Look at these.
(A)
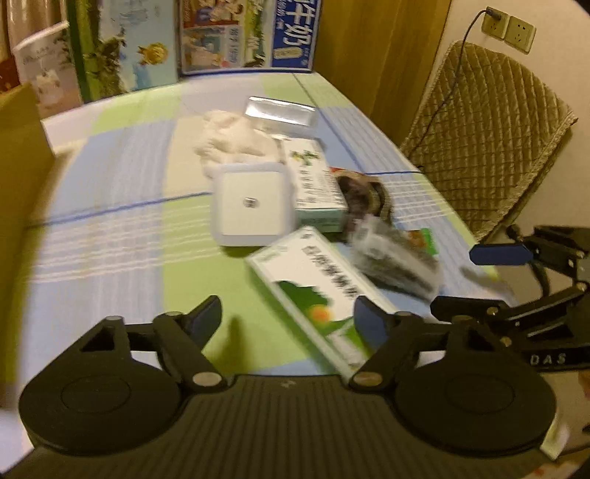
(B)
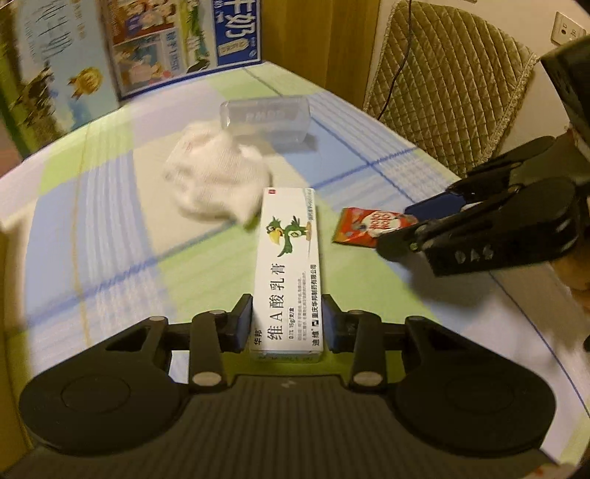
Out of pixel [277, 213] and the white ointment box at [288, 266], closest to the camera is the white ointment box at [288, 266].
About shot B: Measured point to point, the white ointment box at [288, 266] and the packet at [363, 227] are 7 cm apart.
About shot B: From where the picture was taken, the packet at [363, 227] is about 20 cm away.
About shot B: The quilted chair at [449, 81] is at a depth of 52 cm.
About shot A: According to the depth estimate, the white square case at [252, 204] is 20 cm from the camera.
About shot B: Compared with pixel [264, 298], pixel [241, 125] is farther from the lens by 8 cm.
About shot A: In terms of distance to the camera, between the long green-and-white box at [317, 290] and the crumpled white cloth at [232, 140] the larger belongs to the crumpled white cloth.
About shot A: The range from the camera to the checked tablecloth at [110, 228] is 22 cm.
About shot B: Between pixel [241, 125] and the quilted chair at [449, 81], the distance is 60 cm.
